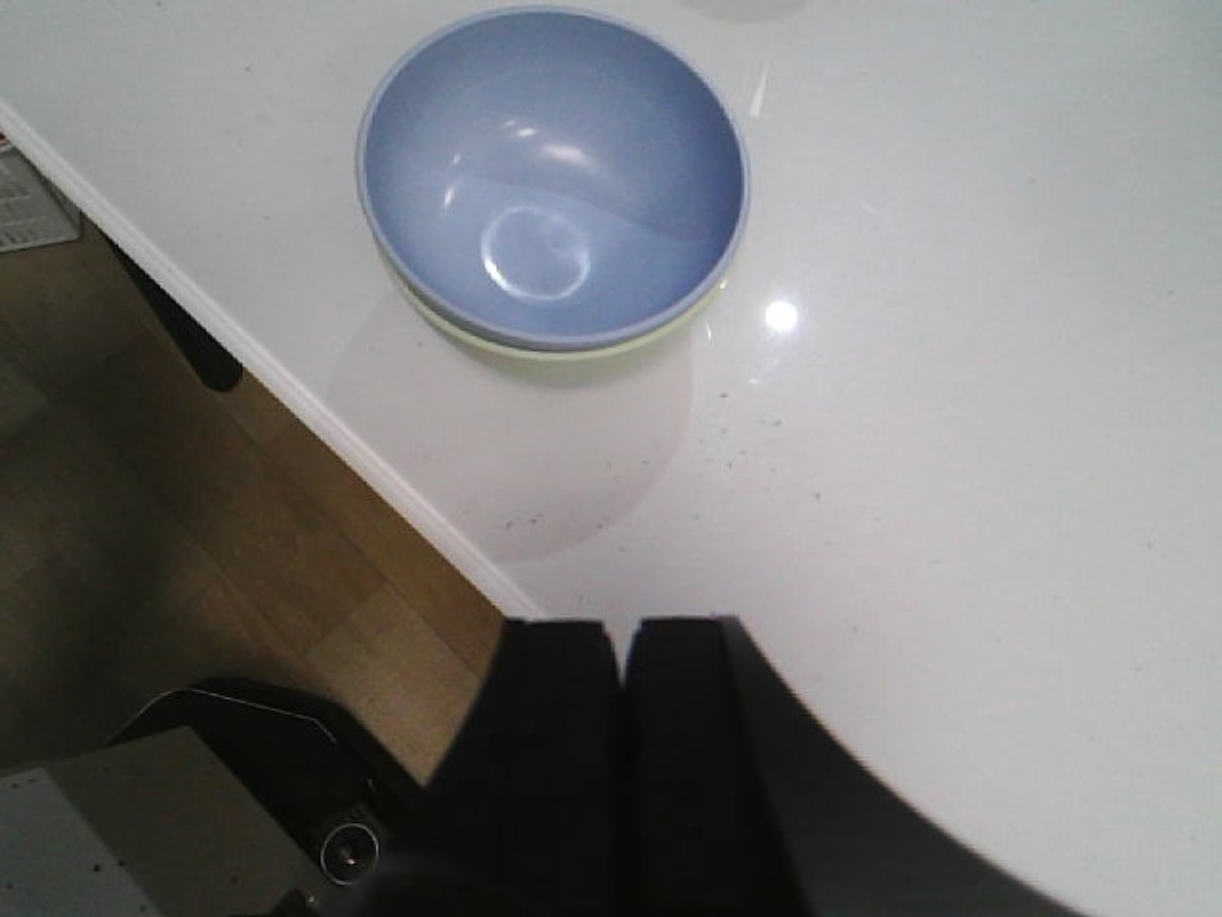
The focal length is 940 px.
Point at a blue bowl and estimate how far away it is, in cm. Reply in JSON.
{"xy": [554, 170], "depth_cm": 37.9}
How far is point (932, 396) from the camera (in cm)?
37.1
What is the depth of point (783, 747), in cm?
8.6
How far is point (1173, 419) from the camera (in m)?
0.370
